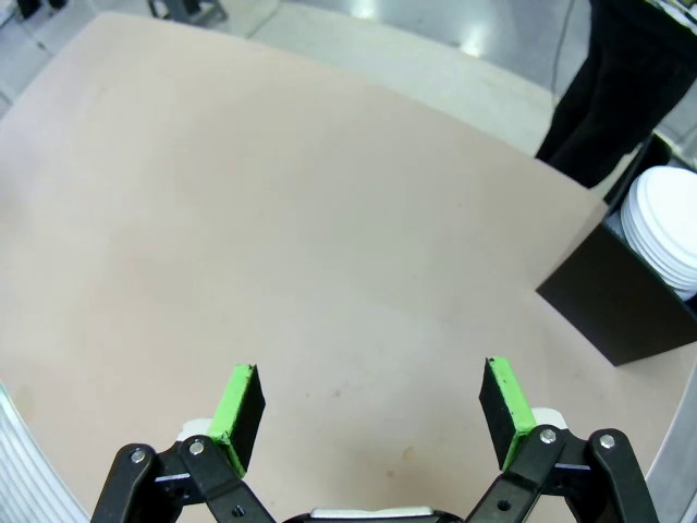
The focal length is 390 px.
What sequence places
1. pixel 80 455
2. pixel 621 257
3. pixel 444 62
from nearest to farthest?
pixel 621 257 < pixel 80 455 < pixel 444 62

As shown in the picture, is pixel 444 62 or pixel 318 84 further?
pixel 444 62

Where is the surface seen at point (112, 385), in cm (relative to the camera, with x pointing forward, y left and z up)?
(35.6, 25.0, -12.1)

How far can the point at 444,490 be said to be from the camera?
0.944 ft

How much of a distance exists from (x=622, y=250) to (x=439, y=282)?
17.0cm

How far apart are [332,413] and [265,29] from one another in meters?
2.000

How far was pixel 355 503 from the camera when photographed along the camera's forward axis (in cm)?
29.4

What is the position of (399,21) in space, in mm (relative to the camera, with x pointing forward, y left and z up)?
(1623, -238, 1185)

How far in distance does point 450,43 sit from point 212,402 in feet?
5.766

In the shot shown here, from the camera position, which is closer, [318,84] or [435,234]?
[435,234]

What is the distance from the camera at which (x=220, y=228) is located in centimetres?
39.7

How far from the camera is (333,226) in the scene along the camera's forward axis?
1.248ft

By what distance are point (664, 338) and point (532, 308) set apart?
129mm

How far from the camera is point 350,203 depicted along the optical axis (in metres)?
0.386

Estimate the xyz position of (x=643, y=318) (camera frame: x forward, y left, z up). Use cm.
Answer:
(22.6, -20.9, -3.5)

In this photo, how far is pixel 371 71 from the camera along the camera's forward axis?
5.013 ft

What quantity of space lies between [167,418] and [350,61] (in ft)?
5.328

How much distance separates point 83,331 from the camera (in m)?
0.381

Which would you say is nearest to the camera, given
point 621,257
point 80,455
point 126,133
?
point 621,257

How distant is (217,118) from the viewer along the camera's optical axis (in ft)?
1.486

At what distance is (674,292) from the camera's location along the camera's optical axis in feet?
0.609
